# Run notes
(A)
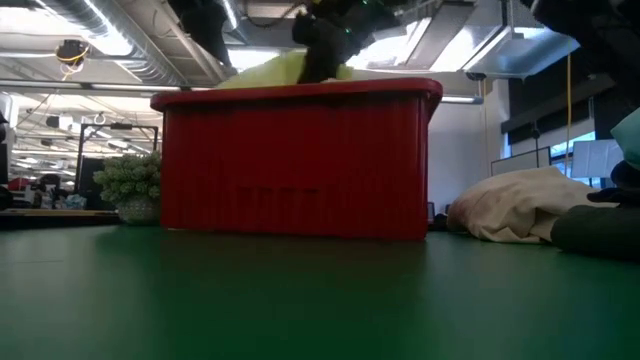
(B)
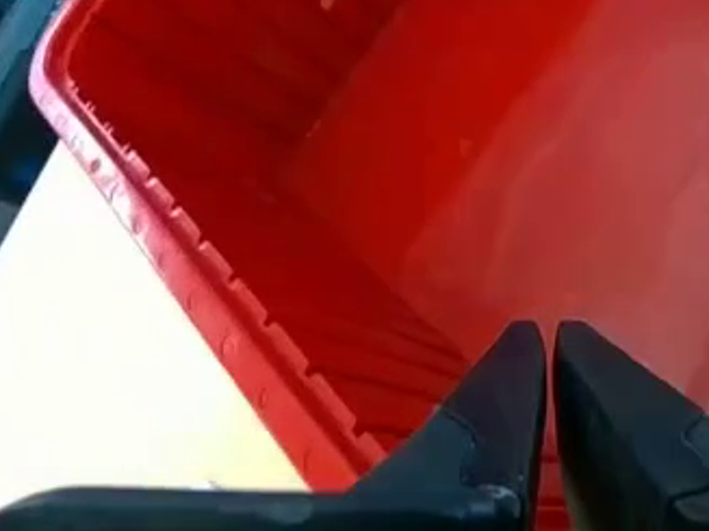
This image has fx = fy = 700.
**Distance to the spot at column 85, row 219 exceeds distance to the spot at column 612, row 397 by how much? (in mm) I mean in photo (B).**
roughly 783 mm

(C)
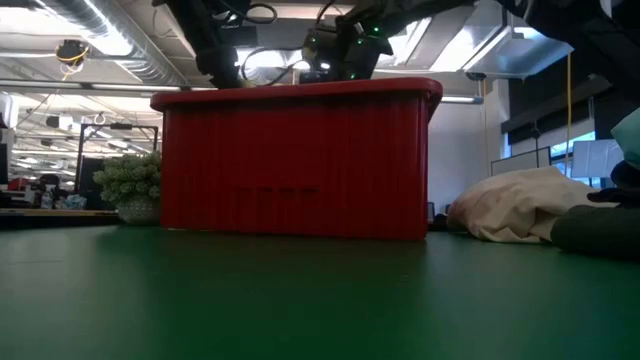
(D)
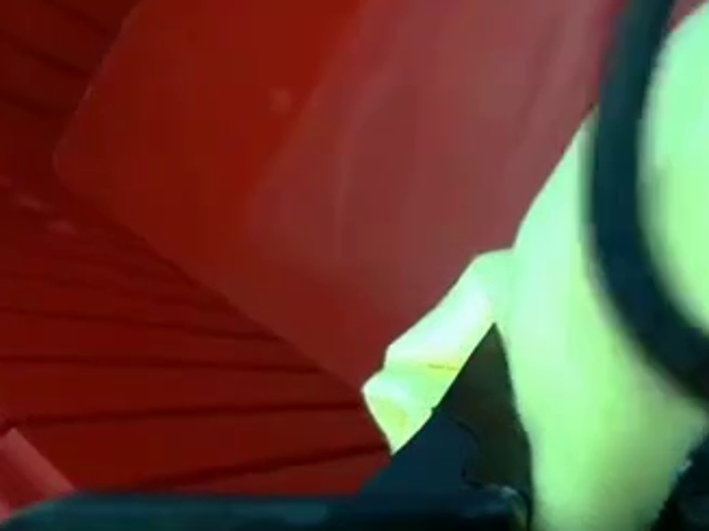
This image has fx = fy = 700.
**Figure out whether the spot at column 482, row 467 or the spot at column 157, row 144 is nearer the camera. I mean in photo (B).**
the spot at column 482, row 467

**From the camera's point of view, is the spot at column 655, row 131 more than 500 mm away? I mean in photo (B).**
no

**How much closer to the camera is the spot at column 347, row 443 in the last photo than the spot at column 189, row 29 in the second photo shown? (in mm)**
230 mm

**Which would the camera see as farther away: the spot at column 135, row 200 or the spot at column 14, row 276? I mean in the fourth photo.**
the spot at column 135, row 200

